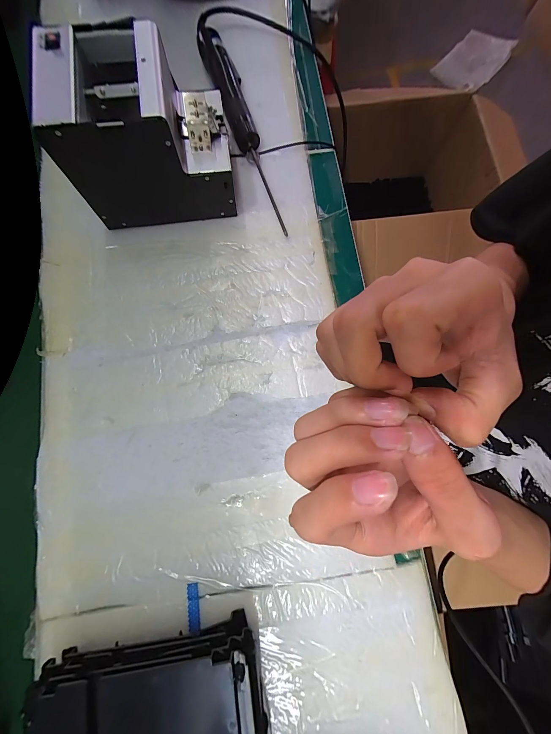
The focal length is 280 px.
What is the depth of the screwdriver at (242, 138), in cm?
41.7
